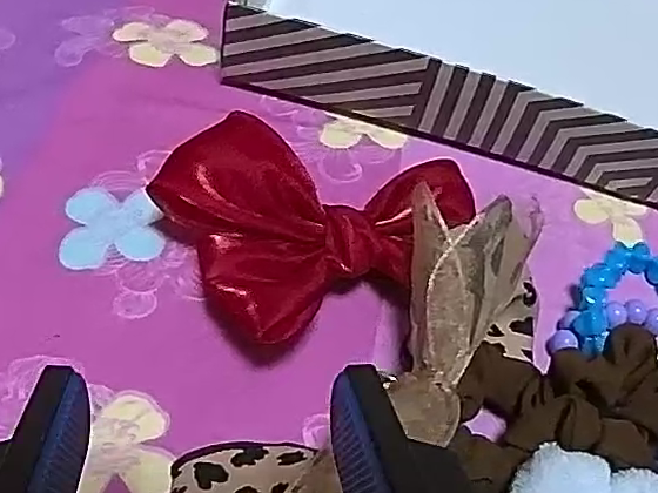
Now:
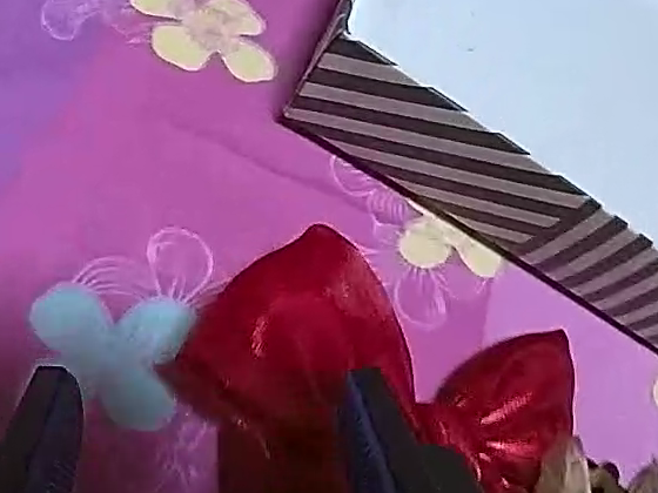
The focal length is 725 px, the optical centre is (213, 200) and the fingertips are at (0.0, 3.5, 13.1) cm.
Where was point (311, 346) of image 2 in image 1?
[242, 181]
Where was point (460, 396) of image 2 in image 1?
[363, 210]
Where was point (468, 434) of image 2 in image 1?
[367, 228]
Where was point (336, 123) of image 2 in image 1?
[255, 68]
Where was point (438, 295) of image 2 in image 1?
[355, 163]
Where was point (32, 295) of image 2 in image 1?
[66, 197]
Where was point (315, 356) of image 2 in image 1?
[245, 187]
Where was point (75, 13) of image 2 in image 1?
[78, 50]
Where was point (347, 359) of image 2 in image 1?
[268, 187]
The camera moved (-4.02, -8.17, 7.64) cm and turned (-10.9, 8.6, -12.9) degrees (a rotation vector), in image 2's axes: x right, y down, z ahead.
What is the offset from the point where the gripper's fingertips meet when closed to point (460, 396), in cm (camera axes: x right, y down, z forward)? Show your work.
Same point in image 1: (363, 210)
Lens distortion: significant, but it mostly cancels in the depth
With the camera's turn undone = (363, 210) rotated by (10.9, -8.6, 12.9) degrees = (263, 94)
Parallax in y = 94 - 396 = -302 px
Pixels from centre = 94 - 200 = -106 px
Depth = (focal length × move down - pixels from centre × move ahead) / parallax = (725 × (-8.17) - (-106) × 7.64) / (-302) = (-5923.25 - (-809.84)) / (-302) = -5113.41 / (-302) = 16.9 cm
Right of the camera ≈ 6.2 cm
Down from the camera ≈ 4.9 cm
From the fingertips = (right, down, depth) - fingertips = (6.2, 4.9, 16.9) - (0.0, 3.5, 13.1) = (6.2, 1.4, 3.8) cm
Is that point where the fingertips would close? no
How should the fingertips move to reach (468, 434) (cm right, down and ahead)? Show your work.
Same point in image 1: (367, 228)
Lens distortion: significant, but it mostly cancels in the depth
With the camera's turn undone = (367, 228) rotated by (10.9, -8.6, 12.9) degrees = (263, 112)
Parallax in y = 112 - 434 = -322 px
Pixels from centre = 112 - 200 = -88 px
Depth = (focal length × move down - pixels from centre × move ahead) / parallax = (725 × (-8.17) - (-88) × 7.64) / (-322) = (-5923.25 - (-672.32)) / (-322) = -5250.93 / (-322) = 16.3 cm
Right of the camera ≈ 6.2 cm
Down from the camera ≈ 5.7 cm
From the fingertips = (right, down, depth) - fingertips = (6.2, 5.7, 16.3) - (0.0, 3.5, 13.1) = (6.2, 2.2, 3.2) cm
Is that point where the fingertips would close? no
